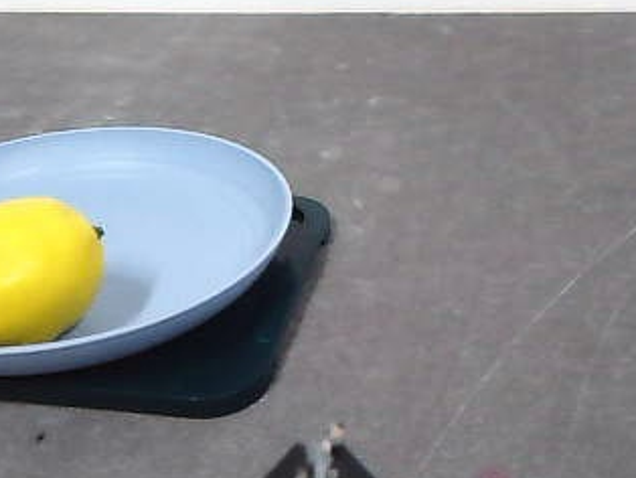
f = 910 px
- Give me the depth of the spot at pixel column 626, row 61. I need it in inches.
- The depth is 25.0 inches.
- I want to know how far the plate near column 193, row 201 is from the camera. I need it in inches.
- About 17.5 inches from the camera.
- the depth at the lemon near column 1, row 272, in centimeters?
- It's roughly 32.4 centimeters from the lens.
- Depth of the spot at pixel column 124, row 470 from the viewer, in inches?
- Maybe 12.1 inches.
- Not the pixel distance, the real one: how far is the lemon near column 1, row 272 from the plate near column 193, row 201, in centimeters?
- Roughly 13.4 centimeters.
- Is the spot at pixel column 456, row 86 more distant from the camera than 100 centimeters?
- No.
